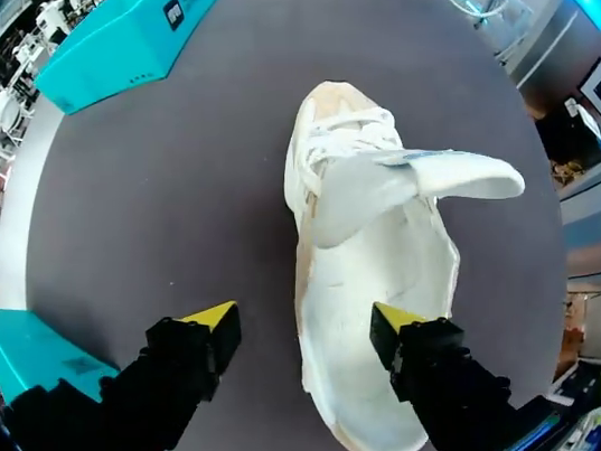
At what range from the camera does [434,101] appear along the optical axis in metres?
0.244

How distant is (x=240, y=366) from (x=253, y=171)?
189mm

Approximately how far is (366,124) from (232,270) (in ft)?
0.540

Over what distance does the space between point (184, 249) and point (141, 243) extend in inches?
2.28

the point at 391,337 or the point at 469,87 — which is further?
the point at 469,87

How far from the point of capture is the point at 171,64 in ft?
0.886

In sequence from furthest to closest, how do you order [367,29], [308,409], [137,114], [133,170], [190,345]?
1. [367,29]
2. [137,114]
3. [133,170]
4. [308,409]
5. [190,345]

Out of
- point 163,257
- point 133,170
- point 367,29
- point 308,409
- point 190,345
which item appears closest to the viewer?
point 190,345

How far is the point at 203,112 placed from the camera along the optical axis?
0.248 m

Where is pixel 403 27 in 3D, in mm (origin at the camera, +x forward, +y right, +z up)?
(285, 185, 357)

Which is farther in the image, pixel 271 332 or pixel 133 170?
pixel 133 170

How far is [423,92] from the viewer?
24.8 centimetres

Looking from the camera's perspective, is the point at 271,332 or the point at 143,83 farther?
the point at 143,83

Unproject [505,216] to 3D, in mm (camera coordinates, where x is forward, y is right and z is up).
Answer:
(209, 249, 7)

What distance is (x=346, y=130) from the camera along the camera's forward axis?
0.476 ft

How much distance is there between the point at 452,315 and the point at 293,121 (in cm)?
26.4

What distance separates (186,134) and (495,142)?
0.406 meters

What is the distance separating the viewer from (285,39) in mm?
276

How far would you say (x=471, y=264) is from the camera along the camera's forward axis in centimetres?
20.0

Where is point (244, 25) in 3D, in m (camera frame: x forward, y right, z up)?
(0.292, -0.101, 0.345)

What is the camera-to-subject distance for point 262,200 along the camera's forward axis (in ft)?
0.725

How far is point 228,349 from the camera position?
9.0cm

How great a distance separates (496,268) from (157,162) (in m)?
0.411
